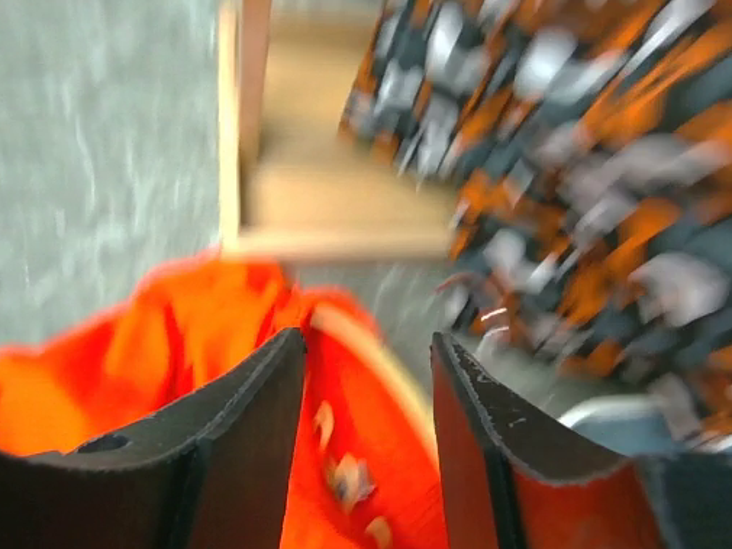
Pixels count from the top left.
Looking through the camera, the point at (615, 44) is about 318 mm away.
The estimated depth of the point at (502, 29) from the camera is 373 mm.
Behind the point at (277, 362), at a greater camera distance, sits the point at (7, 157), by 366 mm.
The distance from the camera to the point at (23, 5) comes out to 521 mm.
Of the point at (574, 260) and the point at (535, 107), the lower depth value goes to the point at (535, 107).
